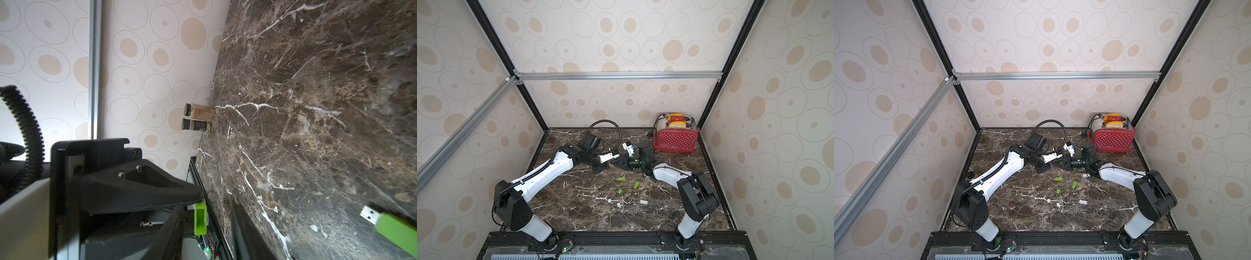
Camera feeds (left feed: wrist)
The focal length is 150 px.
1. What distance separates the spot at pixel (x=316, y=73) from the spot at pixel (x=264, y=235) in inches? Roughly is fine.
My estimate is 11 inches.
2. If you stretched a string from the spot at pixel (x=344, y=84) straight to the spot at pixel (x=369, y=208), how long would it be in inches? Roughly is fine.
5 inches
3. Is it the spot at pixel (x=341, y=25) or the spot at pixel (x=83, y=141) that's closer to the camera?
The spot at pixel (x=83, y=141) is closer to the camera.
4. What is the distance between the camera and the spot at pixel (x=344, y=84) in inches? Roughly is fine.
That's 7 inches.
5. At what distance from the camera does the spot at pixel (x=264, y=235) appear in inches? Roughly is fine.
Roughly 11 inches from the viewpoint.
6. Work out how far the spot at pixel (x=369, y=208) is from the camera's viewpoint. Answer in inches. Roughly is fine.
Somewhere near 6 inches.
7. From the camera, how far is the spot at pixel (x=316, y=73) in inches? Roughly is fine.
Around 8 inches.
